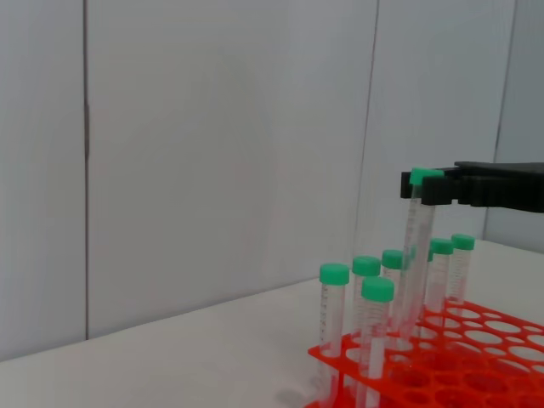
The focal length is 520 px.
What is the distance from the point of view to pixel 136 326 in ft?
1.716

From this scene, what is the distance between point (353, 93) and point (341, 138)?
59 mm

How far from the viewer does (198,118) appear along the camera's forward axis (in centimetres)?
52.5

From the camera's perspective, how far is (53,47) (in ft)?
1.388

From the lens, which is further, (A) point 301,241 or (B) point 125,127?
(A) point 301,241

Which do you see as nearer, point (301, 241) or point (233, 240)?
point (233, 240)

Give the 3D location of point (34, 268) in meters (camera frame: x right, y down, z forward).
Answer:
(-0.200, 0.054, 0.452)

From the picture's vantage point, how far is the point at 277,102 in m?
0.588

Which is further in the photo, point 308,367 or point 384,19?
point 384,19

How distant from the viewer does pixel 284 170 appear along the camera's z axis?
61.9 cm

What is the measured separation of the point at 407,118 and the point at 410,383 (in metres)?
0.484

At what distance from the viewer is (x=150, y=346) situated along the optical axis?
0.483 metres

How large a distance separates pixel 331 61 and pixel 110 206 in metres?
0.320

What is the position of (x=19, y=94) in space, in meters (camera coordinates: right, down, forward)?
(-0.196, -0.089, 0.414)

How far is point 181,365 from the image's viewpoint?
452 millimetres

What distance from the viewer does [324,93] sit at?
0.635m

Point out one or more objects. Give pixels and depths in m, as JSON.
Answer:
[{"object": "tube", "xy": [416, 246], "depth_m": 0.356}, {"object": "rack", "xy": [476, 352], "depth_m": 0.395}]

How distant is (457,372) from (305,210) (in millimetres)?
329
